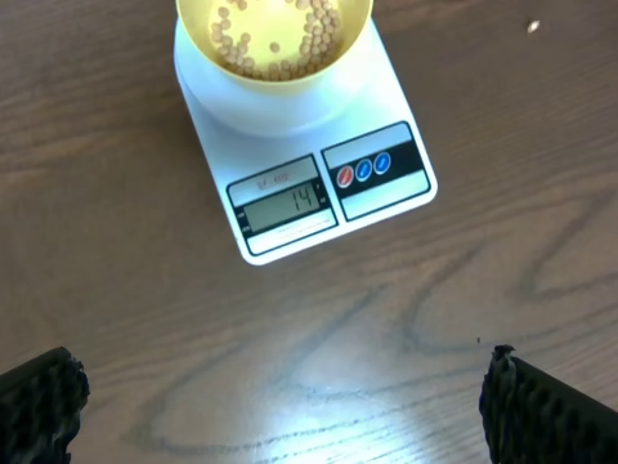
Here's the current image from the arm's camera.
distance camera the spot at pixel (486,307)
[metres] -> approximately 0.320 m
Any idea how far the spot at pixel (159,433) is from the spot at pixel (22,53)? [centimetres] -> approximately 32.0 cm
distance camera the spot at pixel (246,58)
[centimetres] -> approximately 28.3 cm
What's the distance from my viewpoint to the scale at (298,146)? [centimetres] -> approximately 30.2 cm
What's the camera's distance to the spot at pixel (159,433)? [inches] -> approximately 11.8 in
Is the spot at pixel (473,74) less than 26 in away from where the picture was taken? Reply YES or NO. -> YES
